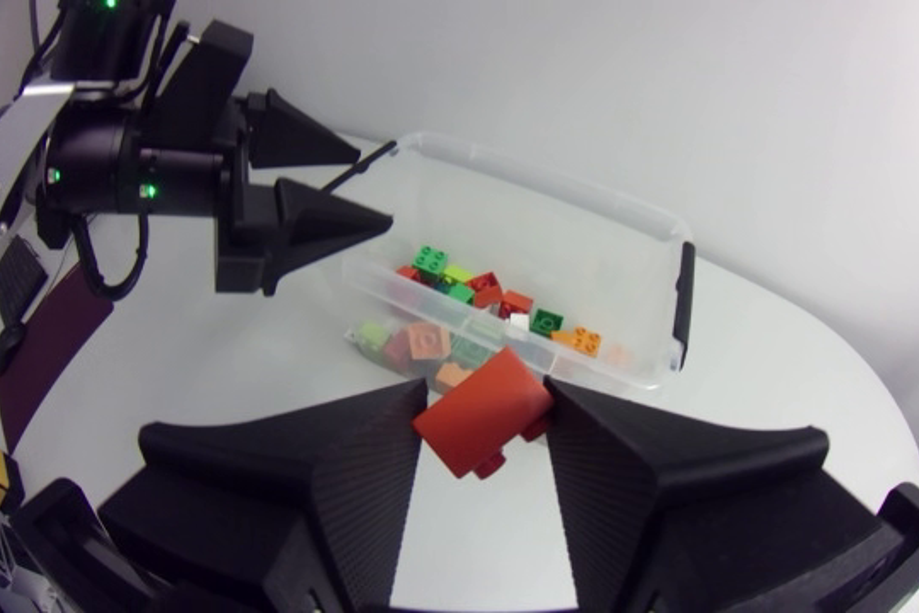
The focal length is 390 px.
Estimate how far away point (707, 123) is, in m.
0.44
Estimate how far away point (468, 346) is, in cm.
25.0
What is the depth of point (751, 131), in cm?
41.4
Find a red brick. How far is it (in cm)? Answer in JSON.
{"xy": [473, 428], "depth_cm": 9.4}
